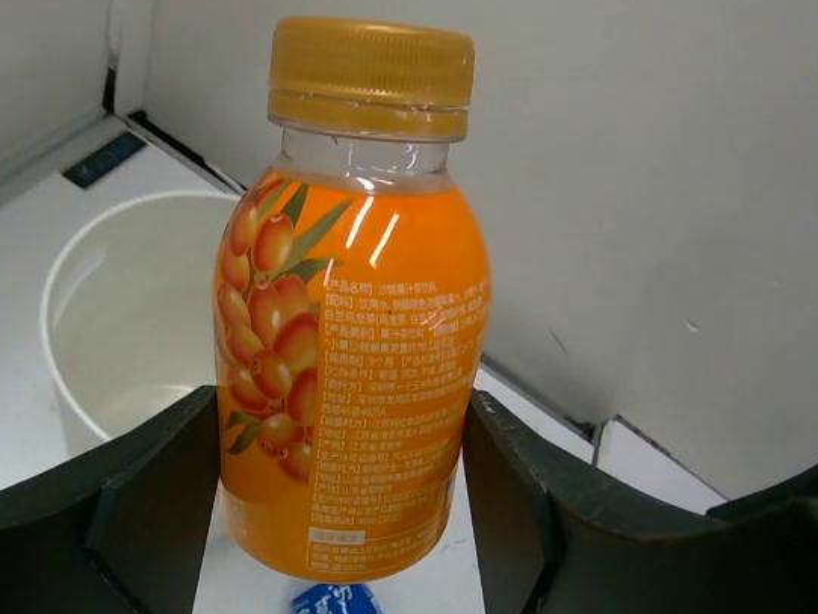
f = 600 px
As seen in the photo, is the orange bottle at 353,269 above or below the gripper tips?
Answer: above
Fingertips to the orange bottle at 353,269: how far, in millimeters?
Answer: 52 mm
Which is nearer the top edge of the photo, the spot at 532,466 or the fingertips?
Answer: the fingertips
